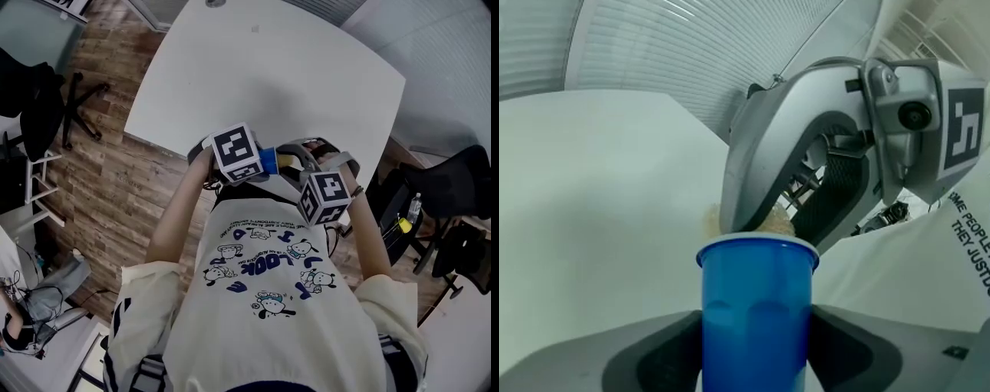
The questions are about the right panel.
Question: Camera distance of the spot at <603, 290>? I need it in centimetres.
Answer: About 11.2 cm

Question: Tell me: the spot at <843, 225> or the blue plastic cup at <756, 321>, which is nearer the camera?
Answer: The blue plastic cup at <756, 321>

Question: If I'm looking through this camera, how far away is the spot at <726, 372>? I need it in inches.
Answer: About 2.4 in

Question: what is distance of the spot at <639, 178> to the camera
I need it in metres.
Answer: About 0.220 m

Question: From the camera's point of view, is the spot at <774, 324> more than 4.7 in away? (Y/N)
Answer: N

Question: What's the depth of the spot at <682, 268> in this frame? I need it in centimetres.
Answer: About 17.0 cm

